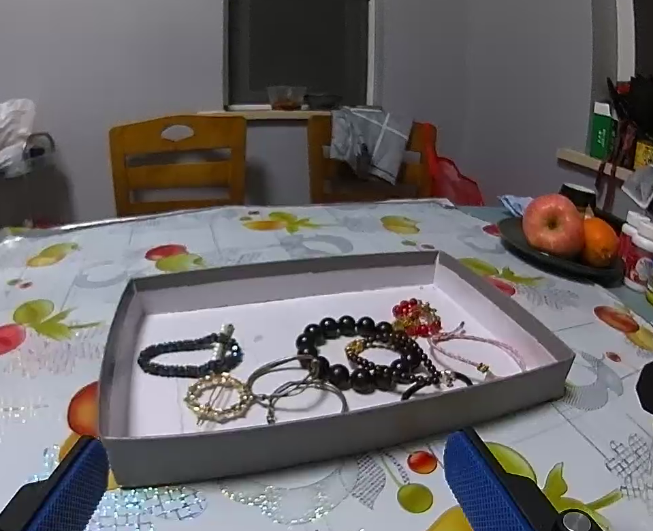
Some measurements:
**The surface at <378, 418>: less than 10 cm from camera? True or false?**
false

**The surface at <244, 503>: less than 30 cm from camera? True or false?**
true

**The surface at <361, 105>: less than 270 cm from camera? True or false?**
true

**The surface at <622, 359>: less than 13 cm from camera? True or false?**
false

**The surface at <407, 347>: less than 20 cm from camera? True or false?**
false

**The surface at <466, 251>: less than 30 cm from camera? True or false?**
false

